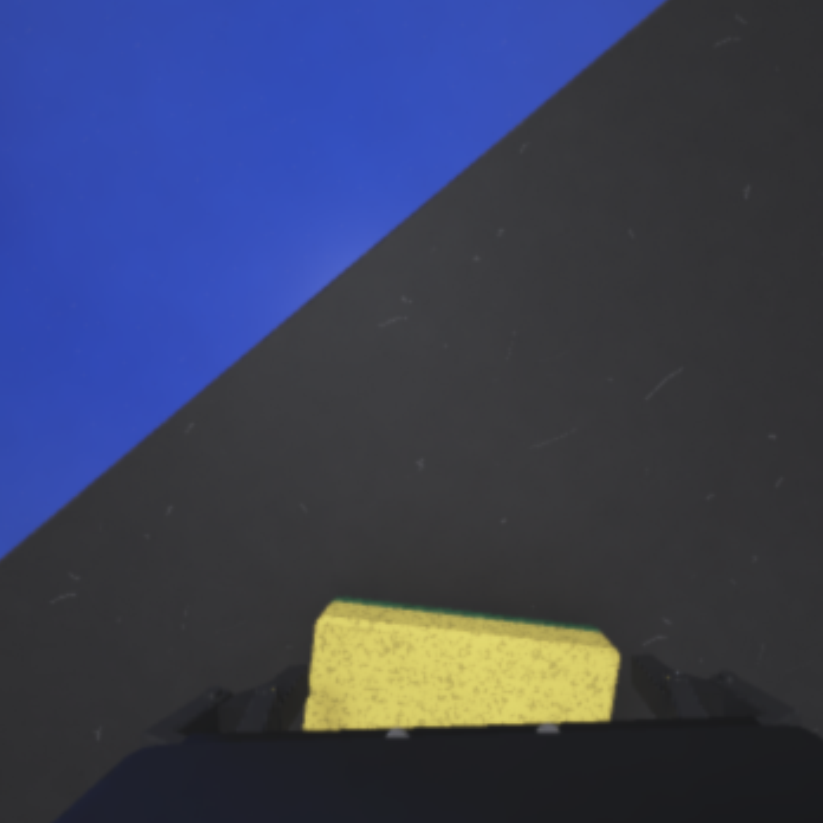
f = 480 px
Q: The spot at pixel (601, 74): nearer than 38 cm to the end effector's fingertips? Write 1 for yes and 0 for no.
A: 1
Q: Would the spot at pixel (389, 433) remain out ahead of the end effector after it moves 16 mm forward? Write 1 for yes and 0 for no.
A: 1
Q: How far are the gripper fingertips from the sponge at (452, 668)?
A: Around 16 mm, I'd say.
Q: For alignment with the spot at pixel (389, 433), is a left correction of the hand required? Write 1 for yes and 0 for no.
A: 1
